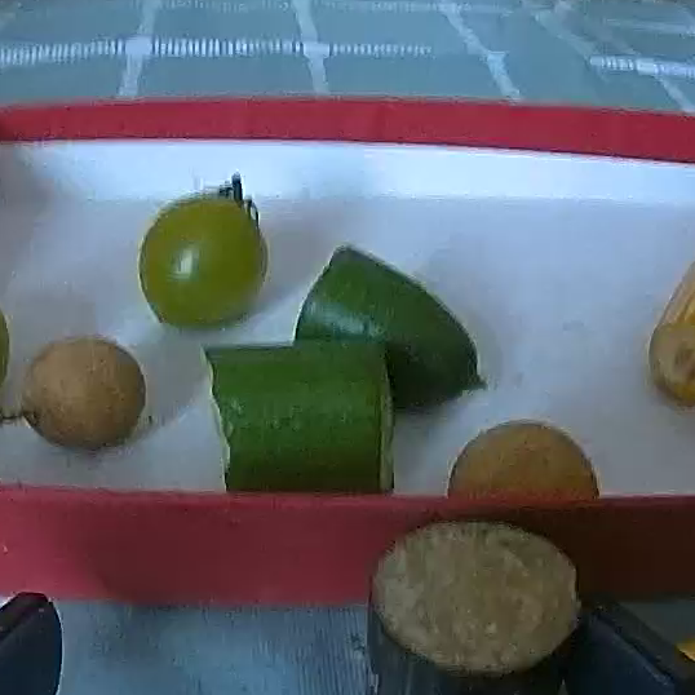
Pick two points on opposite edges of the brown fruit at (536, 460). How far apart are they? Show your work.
True span ≈ 2.6 cm
Endpoints: (456, 459), (588, 461)
Span in pixels = √((588 - 456)² + (461 - 459)²) = 132 px
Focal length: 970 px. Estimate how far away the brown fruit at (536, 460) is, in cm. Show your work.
Distance = focal length · true span / span in pixels = 970 · 2.6 / 132 = 19.1 cm
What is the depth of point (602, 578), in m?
0.18
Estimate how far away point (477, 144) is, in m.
0.33
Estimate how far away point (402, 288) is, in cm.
22.5
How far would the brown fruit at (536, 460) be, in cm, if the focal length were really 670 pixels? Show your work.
Distance = focal length · true span / span in pixels = 670 · 2.6 / 132 = 13.2 cm
